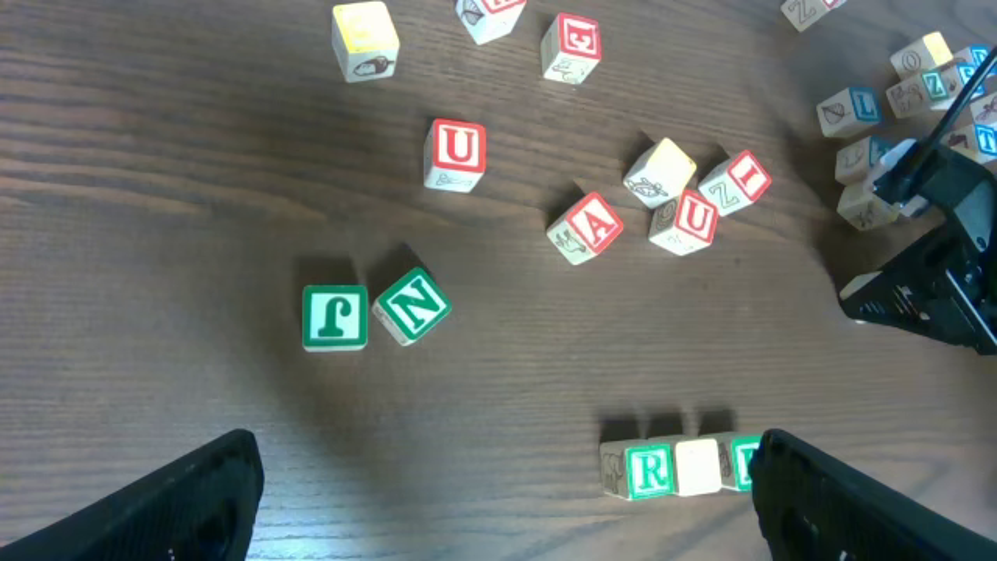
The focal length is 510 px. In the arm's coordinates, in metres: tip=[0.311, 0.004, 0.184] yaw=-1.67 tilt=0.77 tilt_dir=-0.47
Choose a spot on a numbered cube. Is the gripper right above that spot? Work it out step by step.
Numbered cube: pixel (334, 314)
Where the gripper would land: (382, 426)
Offset right in the image ≈ -0.030 m
Offset up in the image ≈ 0.053 m
Image right, in the arm's axes = (cos(yaw), sin(yaw)) = (cos(-1.67), sin(-1.67)) = (-0.099, -0.995)
Image up, in the arm's axes = (-sin(yaw), cos(yaw)) = (0.995, -0.099)
Move = offset right × image right + offset up × image up = -0.030 × (-0.099, -0.995) + 0.053 × (0.995, -0.099) = (0.056, 0.025) m
Goal = tip + move = (0.311, 0.004) + (0.056, 0.025) = (0.367, 0.029) m
Distance to move = √(0.056² + 0.025²) = 0.061 m
Lined up (within 0.02 m)? 0.061 ≥ 0.02, so no
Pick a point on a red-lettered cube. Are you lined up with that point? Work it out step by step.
Red-lettered cube: pixel (455, 150)
Where the gripper would land: (382, 426)
Offset right in the image ≈ 0.026 m
Offset up in the image ≈ 0.150 m
Image right, in the arm's axes = (cos(yaw), sin(yaw)) = (cos(-1.67), sin(-1.67)) = (-0.099, -0.995)
Image up, in the arm's axes = (-sin(yaw), cos(yaw)) = (0.995, -0.099)
Move = offset right × image right + offset up × image up = 0.026 × (-0.099, -0.995) + 0.150 × (0.995, -0.099) = (0.147, -0.041) m
Goal = tip + move = (0.311, 0.004) + (0.147, -0.041) = (0.458, -0.037) m
Distance to move = √(0.147² + (-0.041)²) = 0.153 m
Lined up (within 0.02 m)? 0.153 ≥ 0.02, so no
